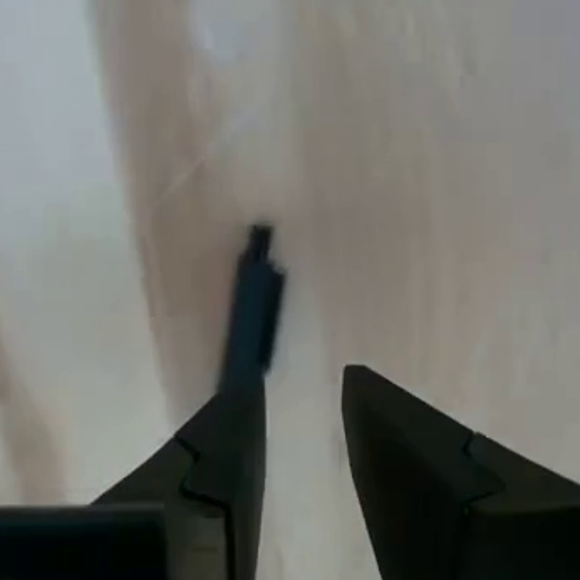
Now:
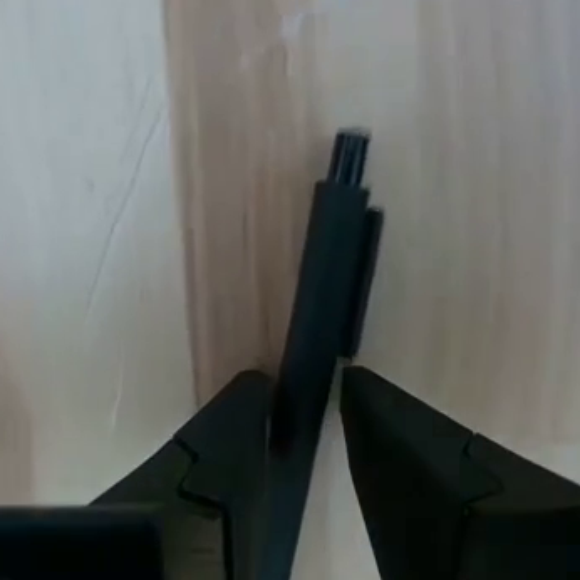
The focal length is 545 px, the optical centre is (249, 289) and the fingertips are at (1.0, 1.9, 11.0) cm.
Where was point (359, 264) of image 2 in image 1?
[268, 304]
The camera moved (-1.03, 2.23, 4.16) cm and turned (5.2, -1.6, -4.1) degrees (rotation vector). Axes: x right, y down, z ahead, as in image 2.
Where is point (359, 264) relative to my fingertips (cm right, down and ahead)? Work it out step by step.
In image 1: (268, 304)
Lens distortion: small
With the camera's turn undone = (268, 304) rotated by (-5.2, 1.6, 4.1) degrees = (281, 356)
Disparity in y = 356 - 264 = 92 px
Pixels from centre = 356 - 289 = 67 px
Depth = (focal length * move down - pixels from centre * move ahead) / disparity = (545 * 2.23 - 67 * 4.16) / 92 = (1215.35 - 278.72) / 92 = 936.63 / 92 = 10.2 cm
Right of the camera = (x - centre x) * depth / focal length = (359 - 249) * 10.2 / 545 = 2.1 cm
Down from the camera = (y - centre y) * depth / focal length = (264 - 289) * 10.2 / 545 = -0.5 cm
From the fingertips = (right, down, depth) - fingertips = (2.1, -0.5, 10.2) - (1.0, 1.9, 11.0) = (1.1, -2.4, -0.8) cm
If I closed now, would that point be between the fingertips? no
